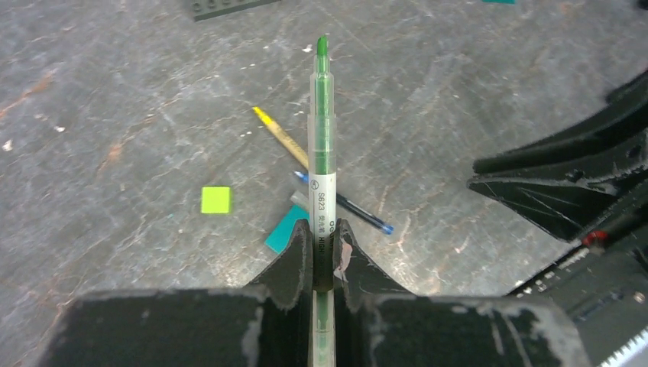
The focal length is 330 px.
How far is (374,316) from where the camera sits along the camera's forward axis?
3.3 cm

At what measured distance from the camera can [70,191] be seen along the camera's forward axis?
12.55 inches

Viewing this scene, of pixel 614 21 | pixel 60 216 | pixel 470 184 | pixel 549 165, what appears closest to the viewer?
pixel 549 165

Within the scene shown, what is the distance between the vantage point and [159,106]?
0.342 metres

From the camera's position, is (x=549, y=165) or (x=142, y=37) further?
(x=142, y=37)

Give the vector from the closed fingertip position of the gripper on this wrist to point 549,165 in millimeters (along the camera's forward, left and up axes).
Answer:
(66, -147, 31)

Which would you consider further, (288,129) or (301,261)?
(288,129)

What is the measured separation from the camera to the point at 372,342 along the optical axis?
3.2 cm

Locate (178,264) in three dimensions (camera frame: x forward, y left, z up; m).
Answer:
(0.324, 0.149, -0.078)

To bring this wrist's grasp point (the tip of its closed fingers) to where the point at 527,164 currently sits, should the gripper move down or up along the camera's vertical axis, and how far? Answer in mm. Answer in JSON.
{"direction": "up", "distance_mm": 33}

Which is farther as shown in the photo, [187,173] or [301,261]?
[187,173]

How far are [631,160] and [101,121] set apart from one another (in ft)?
1.390

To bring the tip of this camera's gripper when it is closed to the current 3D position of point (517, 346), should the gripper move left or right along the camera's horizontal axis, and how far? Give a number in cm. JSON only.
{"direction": "right", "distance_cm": 2.0}

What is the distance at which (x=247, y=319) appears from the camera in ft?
0.114

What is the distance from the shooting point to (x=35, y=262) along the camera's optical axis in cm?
30.6

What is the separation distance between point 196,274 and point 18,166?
0.652 feet

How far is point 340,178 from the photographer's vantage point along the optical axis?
35.9 centimetres

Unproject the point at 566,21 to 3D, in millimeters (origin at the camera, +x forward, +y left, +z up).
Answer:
(431, -313, 215)

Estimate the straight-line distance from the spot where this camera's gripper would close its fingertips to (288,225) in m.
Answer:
0.186

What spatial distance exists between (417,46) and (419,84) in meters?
0.049

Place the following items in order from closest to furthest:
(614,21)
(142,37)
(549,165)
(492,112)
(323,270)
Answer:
(323,270) < (549,165) < (142,37) < (492,112) < (614,21)

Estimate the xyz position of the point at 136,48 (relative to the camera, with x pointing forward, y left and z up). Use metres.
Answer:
(0.347, 0.205, 0.144)

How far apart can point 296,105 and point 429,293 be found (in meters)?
0.250

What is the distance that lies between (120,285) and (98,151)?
5.27 inches

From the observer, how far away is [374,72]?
15.04 inches

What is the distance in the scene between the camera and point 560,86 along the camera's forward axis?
41.6 centimetres

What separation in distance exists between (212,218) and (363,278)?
0.282m
